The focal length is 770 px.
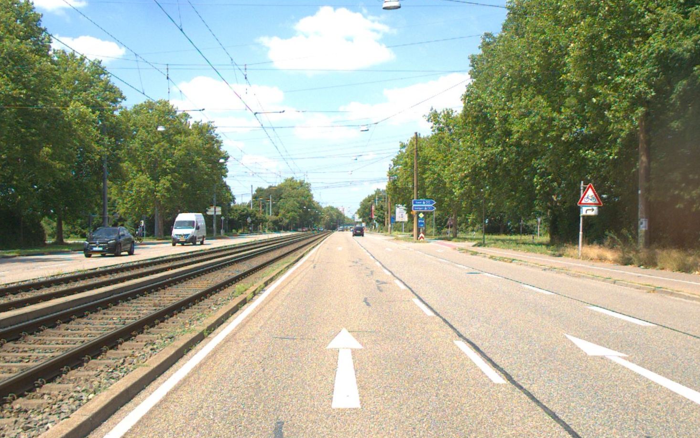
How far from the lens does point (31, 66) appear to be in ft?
179

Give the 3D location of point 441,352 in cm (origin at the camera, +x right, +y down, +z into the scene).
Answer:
(115, 160, 970)

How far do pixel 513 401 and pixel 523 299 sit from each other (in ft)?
34.4

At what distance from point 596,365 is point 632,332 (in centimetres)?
323

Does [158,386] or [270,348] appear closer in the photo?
[158,386]

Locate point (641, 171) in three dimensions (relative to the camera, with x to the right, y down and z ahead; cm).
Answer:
(1196, -184, 3150)

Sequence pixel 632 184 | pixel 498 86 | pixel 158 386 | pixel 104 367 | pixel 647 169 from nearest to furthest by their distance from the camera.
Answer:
pixel 158 386 < pixel 104 367 < pixel 647 169 < pixel 632 184 < pixel 498 86

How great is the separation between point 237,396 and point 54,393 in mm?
1705

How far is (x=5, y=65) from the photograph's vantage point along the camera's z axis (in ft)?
178

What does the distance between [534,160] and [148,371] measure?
43.5 m

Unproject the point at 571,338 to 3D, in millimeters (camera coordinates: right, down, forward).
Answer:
(3205, 1647, 11148)

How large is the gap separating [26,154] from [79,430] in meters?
60.0

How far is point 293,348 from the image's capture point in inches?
393

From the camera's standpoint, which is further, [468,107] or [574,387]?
[468,107]

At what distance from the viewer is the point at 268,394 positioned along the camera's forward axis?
23.6ft

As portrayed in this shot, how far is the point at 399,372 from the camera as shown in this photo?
8280mm

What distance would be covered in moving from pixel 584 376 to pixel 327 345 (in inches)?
136

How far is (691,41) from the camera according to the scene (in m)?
21.1

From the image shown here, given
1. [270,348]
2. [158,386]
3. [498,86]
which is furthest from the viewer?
[498,86]

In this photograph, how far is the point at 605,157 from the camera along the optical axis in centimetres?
3536

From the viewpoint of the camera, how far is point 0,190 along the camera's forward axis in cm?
6710

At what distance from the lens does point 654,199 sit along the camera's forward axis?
30747 mm

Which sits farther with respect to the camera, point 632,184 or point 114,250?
point 114,250
